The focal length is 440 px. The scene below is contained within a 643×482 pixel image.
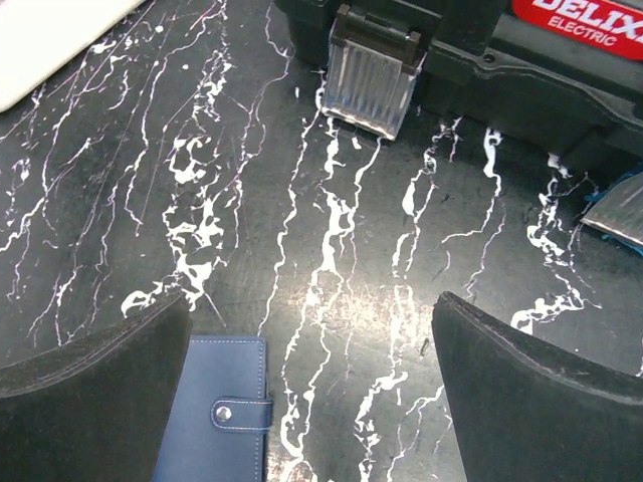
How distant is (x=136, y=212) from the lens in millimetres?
347

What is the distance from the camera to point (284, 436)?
303mm

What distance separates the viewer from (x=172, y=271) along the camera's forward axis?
0.334 m

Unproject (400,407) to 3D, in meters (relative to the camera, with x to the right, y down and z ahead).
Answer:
(0.056, 0.118, 0.307)

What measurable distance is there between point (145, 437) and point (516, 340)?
0.307 feet

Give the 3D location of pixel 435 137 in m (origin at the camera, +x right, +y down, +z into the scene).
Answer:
(0.094, -0.086, 0.362)

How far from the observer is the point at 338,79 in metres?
0.328

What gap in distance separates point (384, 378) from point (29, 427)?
0.273 metres

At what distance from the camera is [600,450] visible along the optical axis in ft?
0.202

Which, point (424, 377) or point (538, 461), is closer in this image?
point (538, 461)

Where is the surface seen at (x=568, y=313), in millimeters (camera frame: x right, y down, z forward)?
(183, 54, 323)

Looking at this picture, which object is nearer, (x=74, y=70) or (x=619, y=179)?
(x=619, y=179)

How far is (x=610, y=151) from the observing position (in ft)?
0.993

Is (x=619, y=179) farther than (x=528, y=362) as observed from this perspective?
Yes

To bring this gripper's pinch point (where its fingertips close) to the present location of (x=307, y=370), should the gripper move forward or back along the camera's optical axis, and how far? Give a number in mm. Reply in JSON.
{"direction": "forward", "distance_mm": 166}

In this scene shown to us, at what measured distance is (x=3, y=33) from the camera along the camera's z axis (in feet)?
1.047

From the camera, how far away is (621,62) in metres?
0.232

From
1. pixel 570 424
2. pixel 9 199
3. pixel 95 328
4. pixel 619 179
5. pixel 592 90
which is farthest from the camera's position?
pixel 9 199

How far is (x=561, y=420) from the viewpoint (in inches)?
2.80

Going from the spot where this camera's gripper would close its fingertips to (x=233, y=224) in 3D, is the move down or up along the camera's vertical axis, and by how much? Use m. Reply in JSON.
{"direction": "up", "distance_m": 0.032}

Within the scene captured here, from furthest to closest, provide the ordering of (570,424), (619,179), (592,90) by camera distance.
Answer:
(619,179) > (592,90) > (570,424)

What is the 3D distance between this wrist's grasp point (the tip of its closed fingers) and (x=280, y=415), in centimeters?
19.0

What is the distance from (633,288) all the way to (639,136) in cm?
13.6

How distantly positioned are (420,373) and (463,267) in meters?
0.086

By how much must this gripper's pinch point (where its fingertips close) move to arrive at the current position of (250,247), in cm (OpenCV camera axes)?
(-4.5, -1.4, 19.0)

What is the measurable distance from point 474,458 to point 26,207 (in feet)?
1.238

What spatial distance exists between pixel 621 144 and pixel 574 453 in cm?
25.4
